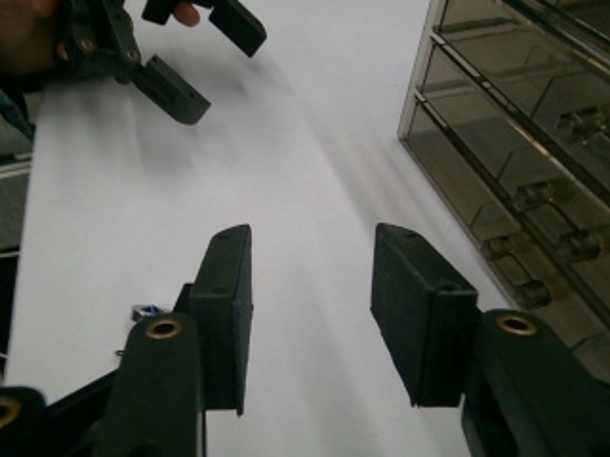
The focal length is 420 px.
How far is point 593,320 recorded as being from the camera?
160 millimetres

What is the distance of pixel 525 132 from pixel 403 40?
0.214m

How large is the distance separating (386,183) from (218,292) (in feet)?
0.617

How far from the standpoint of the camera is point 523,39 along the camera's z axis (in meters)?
0.164

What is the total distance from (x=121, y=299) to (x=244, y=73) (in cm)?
20.2

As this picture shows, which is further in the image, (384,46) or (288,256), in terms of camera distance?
(384,46)

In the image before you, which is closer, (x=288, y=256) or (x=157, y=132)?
(x=288, y=256)

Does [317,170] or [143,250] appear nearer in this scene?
[143,250]

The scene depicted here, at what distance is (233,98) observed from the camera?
0.295m

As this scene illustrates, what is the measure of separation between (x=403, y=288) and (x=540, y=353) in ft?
0.088

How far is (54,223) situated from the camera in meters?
0.220

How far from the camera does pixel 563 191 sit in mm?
158

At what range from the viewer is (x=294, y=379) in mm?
173

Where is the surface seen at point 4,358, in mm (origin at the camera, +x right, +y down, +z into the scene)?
(-200, 87, 262)

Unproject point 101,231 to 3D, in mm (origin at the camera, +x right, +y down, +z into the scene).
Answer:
(-110, 2, 217)

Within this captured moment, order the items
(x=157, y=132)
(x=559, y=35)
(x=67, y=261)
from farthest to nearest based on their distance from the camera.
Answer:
(x=157, y=132) → (x=67, y=261) → (x=559, y=35)

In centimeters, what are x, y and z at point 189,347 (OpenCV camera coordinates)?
(-1.8, 1.8, 6.2)

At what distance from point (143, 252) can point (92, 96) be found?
15.5 centimetres

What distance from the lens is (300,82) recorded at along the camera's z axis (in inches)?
12.20

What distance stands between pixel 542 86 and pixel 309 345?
138mm

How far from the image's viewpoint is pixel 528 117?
167 mm

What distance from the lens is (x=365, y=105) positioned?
29.3cm

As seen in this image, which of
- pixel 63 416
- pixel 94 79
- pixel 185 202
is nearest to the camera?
pixel 63 416
